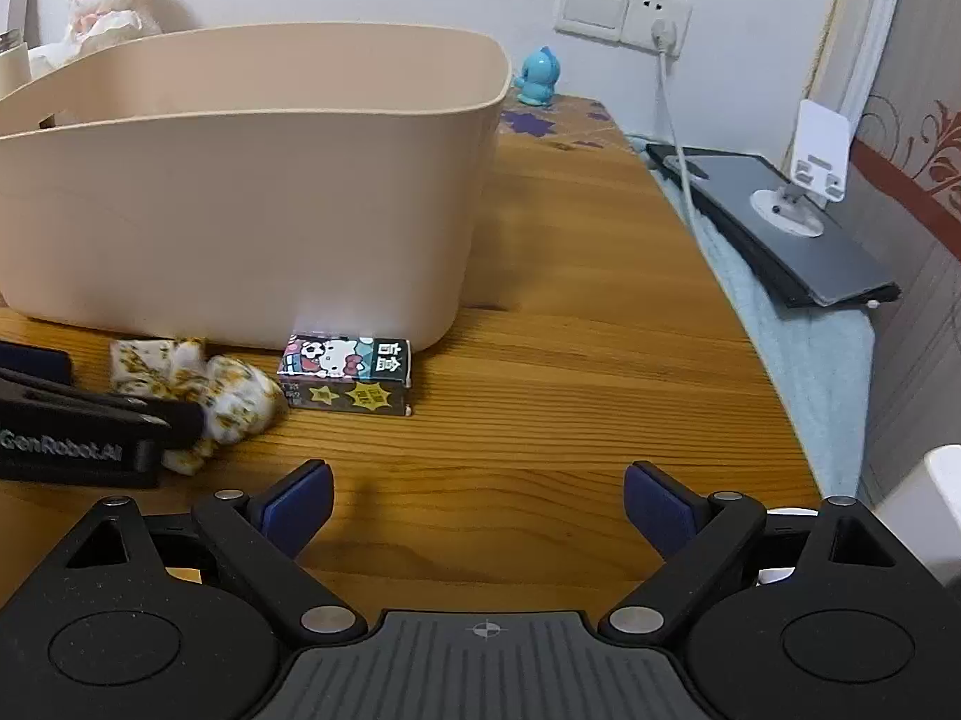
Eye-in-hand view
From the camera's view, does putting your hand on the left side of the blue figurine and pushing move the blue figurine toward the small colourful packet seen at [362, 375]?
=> No.
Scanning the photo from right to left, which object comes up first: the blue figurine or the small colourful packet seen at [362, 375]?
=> The blue figurine.
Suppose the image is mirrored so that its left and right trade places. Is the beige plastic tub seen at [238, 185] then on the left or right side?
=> Right.
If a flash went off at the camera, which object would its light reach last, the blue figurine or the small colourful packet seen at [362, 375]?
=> The blue figurine.
